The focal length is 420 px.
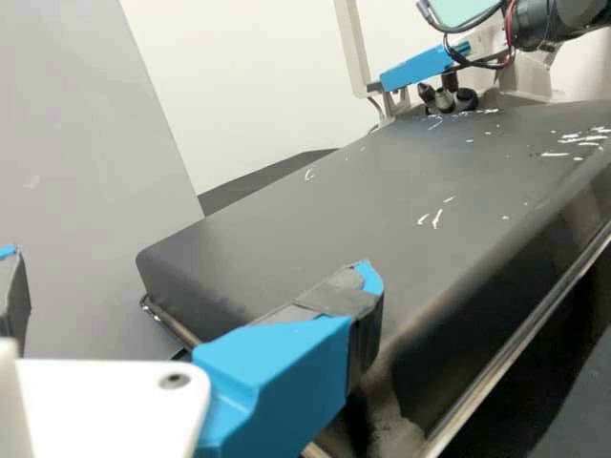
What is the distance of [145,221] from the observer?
41.3 centimetres

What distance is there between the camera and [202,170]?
4.251ft

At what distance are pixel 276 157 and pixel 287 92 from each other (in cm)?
21.3

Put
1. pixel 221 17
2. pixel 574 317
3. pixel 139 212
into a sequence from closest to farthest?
pixel 574 317
pixel 139 212
pixel 221 17

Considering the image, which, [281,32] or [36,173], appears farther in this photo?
[281,32]

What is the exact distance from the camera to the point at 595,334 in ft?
0.925

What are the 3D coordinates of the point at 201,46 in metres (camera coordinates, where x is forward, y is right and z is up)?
(1.247, -0.293, 0.534)

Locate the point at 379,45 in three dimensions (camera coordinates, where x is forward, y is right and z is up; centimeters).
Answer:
(107.5, 19.0, 46.3)

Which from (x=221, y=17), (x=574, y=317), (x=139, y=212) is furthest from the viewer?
(x=221, y=17)

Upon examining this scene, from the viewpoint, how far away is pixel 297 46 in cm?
128.5

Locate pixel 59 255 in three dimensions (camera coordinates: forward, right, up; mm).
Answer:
(359, -202, -20)

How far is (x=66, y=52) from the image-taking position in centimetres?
36.3

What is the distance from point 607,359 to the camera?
261mm

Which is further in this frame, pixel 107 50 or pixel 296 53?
pixel 296 53

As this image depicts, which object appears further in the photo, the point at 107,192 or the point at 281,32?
the point at 281,32

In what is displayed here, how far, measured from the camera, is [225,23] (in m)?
1.280

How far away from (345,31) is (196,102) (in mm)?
674

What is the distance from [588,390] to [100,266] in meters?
0.373

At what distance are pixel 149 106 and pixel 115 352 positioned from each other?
0.234 meters

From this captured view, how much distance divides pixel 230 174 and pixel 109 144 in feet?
3.177

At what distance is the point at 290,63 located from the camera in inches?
52.02

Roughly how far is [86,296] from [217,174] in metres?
0.982

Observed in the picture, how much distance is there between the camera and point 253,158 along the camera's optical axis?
1.389 meters
